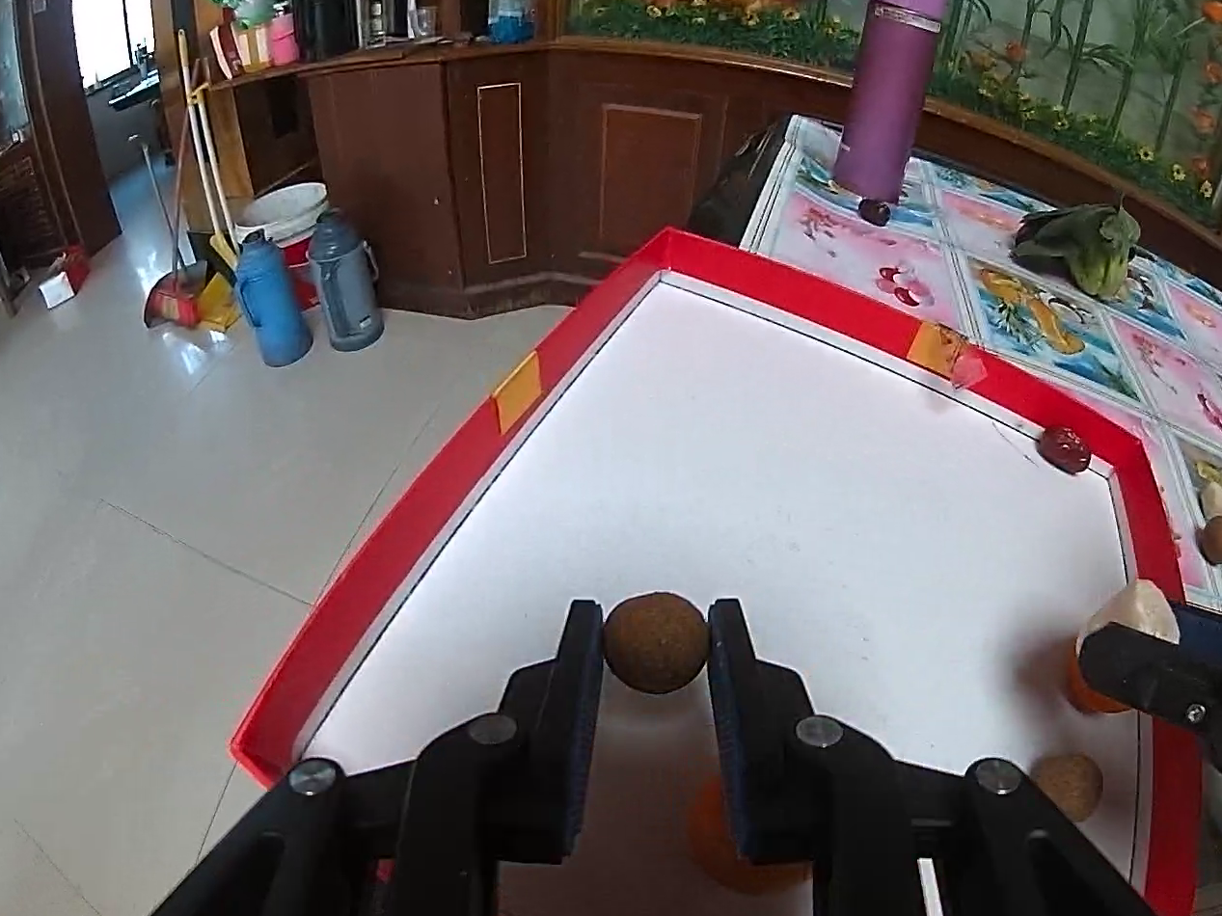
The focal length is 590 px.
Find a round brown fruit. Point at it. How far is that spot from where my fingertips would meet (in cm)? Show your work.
Where the fingertips would meet: pixel (649, 625), depth ≈ 13.1 cm
Round brown fruit: pixel (654, 640), depth ≈ 10.8 cm
Forward = object depth - fingertip depth = 10.8 - 13.1 = -2.3 cm
Right of the fingertips ≈ 0.1 cm
Down from the fingertips ≈ -0.3 cm
Distance = √(forward² + right² + down²) = √((-2.3)² + 0.1² + (-0.3)²) = 2.3 cm
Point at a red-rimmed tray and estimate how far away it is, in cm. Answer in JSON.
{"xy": [426, 499], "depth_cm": 15.1}
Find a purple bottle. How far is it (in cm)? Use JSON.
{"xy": [888, 76], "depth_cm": 35.9}
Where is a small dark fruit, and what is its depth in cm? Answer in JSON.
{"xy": [876, 209], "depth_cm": 39.0}
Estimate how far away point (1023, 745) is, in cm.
14.0
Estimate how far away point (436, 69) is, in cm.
98.7
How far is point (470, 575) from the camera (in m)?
0.160
